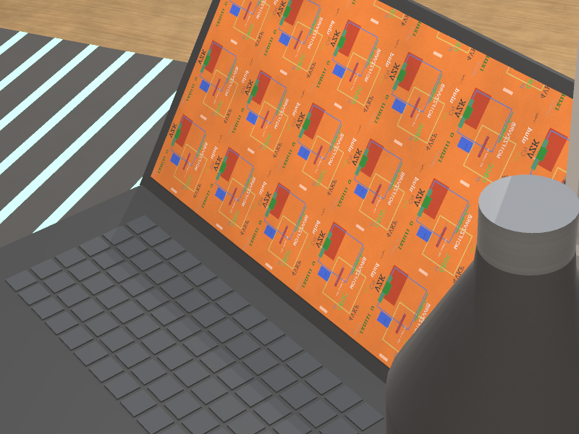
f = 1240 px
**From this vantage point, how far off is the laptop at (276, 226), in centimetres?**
82

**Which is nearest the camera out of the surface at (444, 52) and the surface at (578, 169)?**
surface at (578, 169)

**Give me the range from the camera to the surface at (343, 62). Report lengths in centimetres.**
79

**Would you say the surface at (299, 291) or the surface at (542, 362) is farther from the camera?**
surface at (299, 291)

